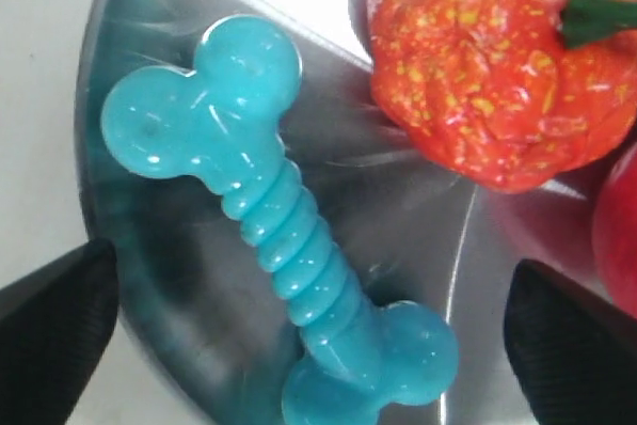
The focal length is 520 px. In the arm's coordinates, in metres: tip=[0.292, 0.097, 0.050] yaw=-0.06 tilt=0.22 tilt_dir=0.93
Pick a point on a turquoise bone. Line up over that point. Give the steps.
Turquoise bone: pixel (285, 225)
Going straight down, the gripper lands at: (293, 250)
Error right in the picture ≈ -0.002 m
Error up in the picture ≈ 0.008 m
Picture right, in the arm's axes = (cos(yaw), sin(yaw)) = (cos(-0.06), sin(-0.06)) = (0.998, -0.060)
Picture up, in the arm's axes = (-sin(yaw), cos(yaw)) = (0.060, 0.998)
Move = error right × picture right + error up × picture up = -0.002 × (0.998, -0.060) + 0.008 × (0.060, 0.998) = (-0.002, 0.008) m
Goal = tip + move = (0.292, 0.097) + (-0.002, 0.008) = (0.290, 0.105) m
Distance to move = √((-0.002)² + 0.008²) = 0.008 m
Already lined up (within 0.02 m)? 0.008 < 0.02, so yes
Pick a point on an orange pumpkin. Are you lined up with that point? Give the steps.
Orange pumpkin: pixel (497, 61)
Going straight down, the gripper lands at: (293, 250)
Error right in the picture ≈ 0.044 m
Error up in the picture ≈ 0.056 m
Picture right, in the arm's axes = (cos(yaw), sin(yaw)) = (cos(-0.06), sin(-0.06)) = (0.998, -0.060)
Picture up, in the arm's axes = (-sin(yaw), cos(yaw)) = (0.060, 0.998)
Move = error right × picture right + error up × picture up = 0.044 × (0.998, -0.060) + 0.056 × (0.060, 0.998) = (0.047, 0.053) m
Goal = tip + move = (0.292, 0.097) + (0.047, 0.053) = (0.339, 0.150) m
Distance to move = √(0.047² + 0.053²) = 0.071 m
Lined up (within 0.02 m)? 0.071 ≥ 0.02, so no
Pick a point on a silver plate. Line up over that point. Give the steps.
Silver plate: pixel (423, 231)
Going straight down, the gripper lands at: (293, 250)
Error right in the picture ≈ 0.048 m
Error up in the picture ≈ -0.002 m
Picture right, in the arm's axes = (cos(yaw), sin(yaw)) = (cos(-0.06), sin(-0.06)) = (0.998, -0.060)
Picture up, in the arm's axes = (-sin(yaw), cos(yaw)) = (0.060, 0.998)
Move = error right × picture right + error up × picture up = 0.048 × (0.998, -0.060) + (-0.002) × (0.060, 0.998) = (0.048, -0.005) m
Goal = tip + move = (0.292, 0.097) + (0.048, -0.005) = (0.340, 0.092) m
Distance to move = √(0.048² + (-0.005)²) = 0.048 m
Already lined up (within 0.02 m)? 0.048 ≥ 0.02, so no
